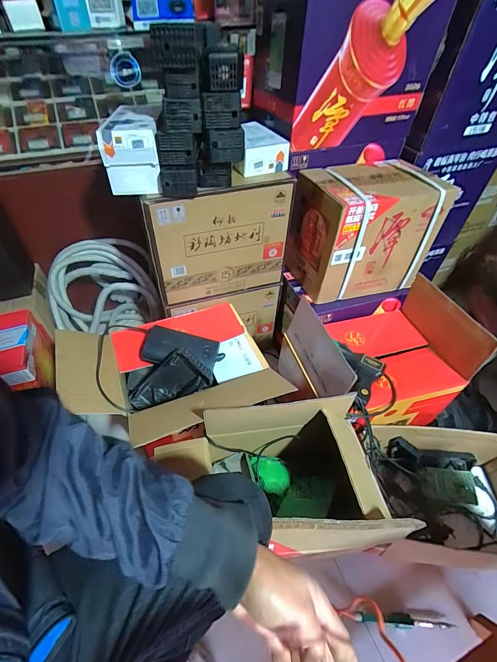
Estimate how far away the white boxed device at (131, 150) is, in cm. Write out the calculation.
Edges: (127, 106), (127, 196)
Actual size: about 20.7 cm
Size in the image = 196 - 106 = 90 px
Focal length: about 310 px
Depth = focal length * actual size / size in the image = 310 * 20.7 / 90 = 71.3 cm
